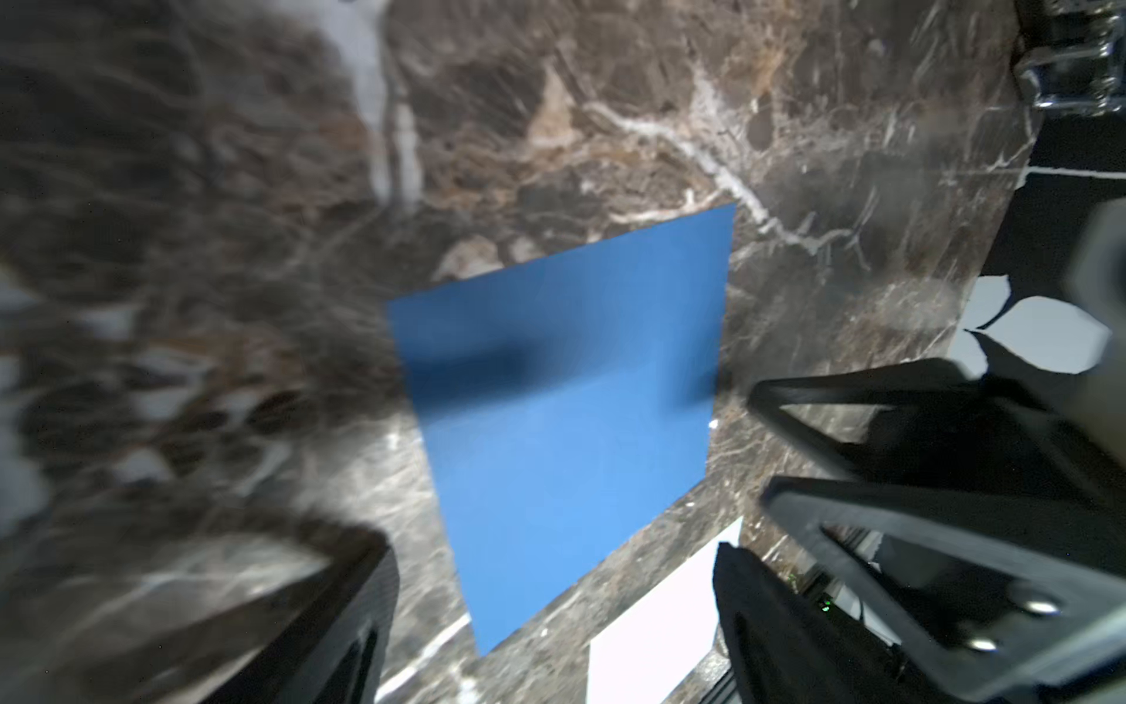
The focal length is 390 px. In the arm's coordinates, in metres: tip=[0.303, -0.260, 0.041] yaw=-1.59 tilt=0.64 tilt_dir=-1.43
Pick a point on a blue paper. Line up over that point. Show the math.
Blue paper: at (567, 415)
Going straight down, the gripper lands at: (501, 501)
Offset right in the image ≈ 0.023 m
Offset up in the image ≈ 0.018 m
Image right, in the arm's axes = (cos(yaw), sin(yaw)) = (cos(-1.59), sin(-1.59)) = (-0.019, -1.000)
Image up, in the arm's axes = (-sin(yaw), cos(yaw)) = (1.000, -0.019)
Move = offset right × image right + offset up × image up = 0.023 × (-0.019, -1.000) + 0.018 × (1.000, -0.019) = (0.018, -0.023) m
New position = tip + move = (0.303, -0.260) + (0.018, -0.023) = (0.321, -0.283) m
Distance to move = √(0.018² + (-0.023)²) = 0.029 m
Lined up before the move (within 0.02 m)? 0.029 ≥ 0.02, so no
